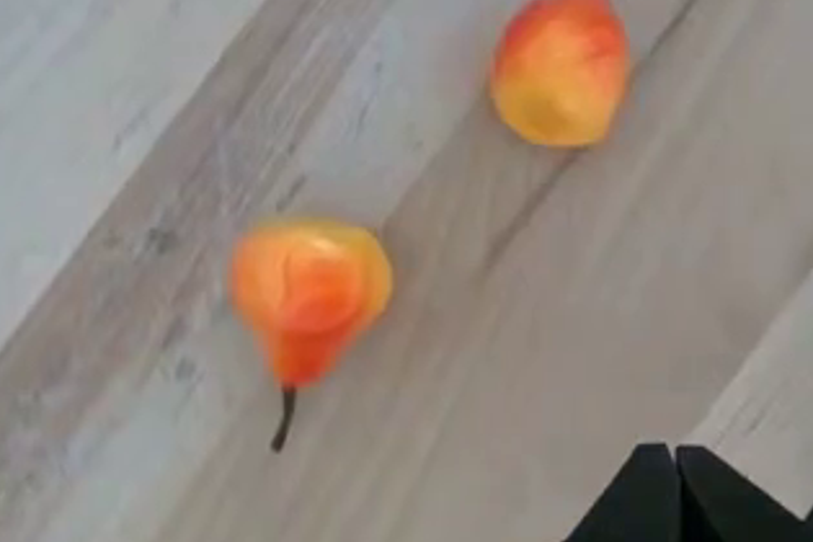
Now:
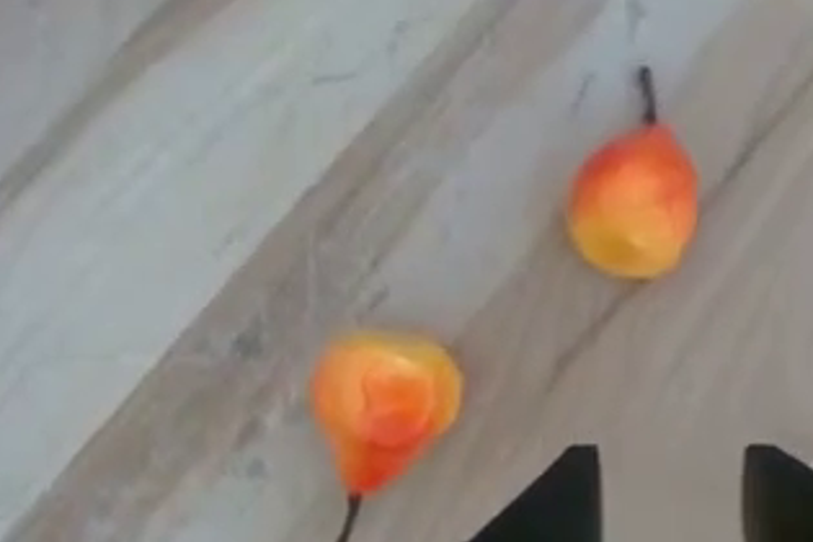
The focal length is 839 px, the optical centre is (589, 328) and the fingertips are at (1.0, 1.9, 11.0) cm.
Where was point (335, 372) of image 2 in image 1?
[254, 263]
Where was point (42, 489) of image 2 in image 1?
out of view
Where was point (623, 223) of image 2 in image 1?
[551, 89]
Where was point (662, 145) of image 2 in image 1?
[589, 4]
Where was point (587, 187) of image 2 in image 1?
[510, 53]
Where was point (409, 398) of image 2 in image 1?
[333, 285]
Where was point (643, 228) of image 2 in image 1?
[574, 94]
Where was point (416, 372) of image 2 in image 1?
[341, 257]
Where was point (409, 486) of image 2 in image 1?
[347, 378]
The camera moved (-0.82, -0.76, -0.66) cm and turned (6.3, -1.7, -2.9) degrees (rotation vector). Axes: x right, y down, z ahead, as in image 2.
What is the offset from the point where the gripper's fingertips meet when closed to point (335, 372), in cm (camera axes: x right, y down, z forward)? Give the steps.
Match in image 1: (254, 263)
Lens distortion: small
Without the rotation = (254, 263) rotated by (-6.3, 1.7, 2.9) degrees = (285, 340)
Shift in x = 285 − 335 = -50 px
Pixels from centre = 285 − 589 = -304 px
Depth = (focal length × move right − pixels from centre × move ahead) / shift = (839 × (-0.82) − (-304) × (-0.66)) / (-50) = (-687.98 − 200.64) / (-50) = -888.62 / (-50) = 17.8 cm
Right of the camera = (x − centre x) × depth / focal length = (335 − 589) × 17.8 / 839 = -5.4 cm
Down from the camera = (y − centre y) × depth / focal length = (372 − 328) × 17.8 / 839 = 0.9 cm
From the fingertips = (right, down, depth) − fingertips = (-5.4, 0.9, 17.8) − (1.0, 1.9, 11.0) = (-6.4, -1.0, 6.8) cm
Between the fingers? no
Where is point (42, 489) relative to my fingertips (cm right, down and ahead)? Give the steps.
Match in image 1: out of view, so can't triangulate
Estimated depth ≈ 17.8 cm
Right of the camera ≈ -11.8 cm
Down from the camera ≈ 3.4 cm
From the fingertips = (right, down, depth) − fingertips = (-11.8, 3.4, 17.8) − (1.0, 1.9, 11.0) = (-12.8, 1.5, 6.8) cm
Between the fingers? no
